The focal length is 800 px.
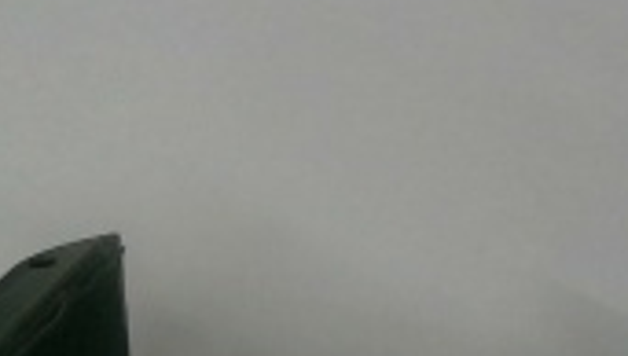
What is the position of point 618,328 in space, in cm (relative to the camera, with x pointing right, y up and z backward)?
(5.5, -2.7, -13.9)

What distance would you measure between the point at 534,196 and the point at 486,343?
0.119 ft

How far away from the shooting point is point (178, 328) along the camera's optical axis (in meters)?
0.13

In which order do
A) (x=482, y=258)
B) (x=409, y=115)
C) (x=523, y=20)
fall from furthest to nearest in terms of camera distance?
(x=523, y=20) → (x=409, y=115) → (x=482, y=258)

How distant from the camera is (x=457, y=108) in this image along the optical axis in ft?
0.56

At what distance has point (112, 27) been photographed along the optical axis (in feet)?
0.59

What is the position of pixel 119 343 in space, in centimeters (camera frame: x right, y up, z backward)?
(-2.2, -1.9, -9.0)

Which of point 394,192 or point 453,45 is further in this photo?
point 453,45

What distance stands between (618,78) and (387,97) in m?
0.06

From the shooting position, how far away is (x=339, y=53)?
18.0 cm

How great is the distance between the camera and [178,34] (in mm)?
179

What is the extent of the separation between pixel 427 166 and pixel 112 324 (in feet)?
0.28

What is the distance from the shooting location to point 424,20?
19.0 cm

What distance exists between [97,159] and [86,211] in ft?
0.04

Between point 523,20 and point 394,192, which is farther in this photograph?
point 523,20

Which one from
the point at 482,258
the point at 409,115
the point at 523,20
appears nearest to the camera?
the point at 482,258

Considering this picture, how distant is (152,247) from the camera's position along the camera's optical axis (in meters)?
0.14

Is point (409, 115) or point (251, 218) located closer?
point (251, 218)

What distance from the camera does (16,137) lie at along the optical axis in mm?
156

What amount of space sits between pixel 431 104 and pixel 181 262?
6.5 centimetres

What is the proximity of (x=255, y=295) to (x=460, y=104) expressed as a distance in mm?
65

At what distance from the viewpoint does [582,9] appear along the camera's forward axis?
0.20m

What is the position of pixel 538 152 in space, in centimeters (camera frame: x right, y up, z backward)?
(4.7, 0.5, -16.6)
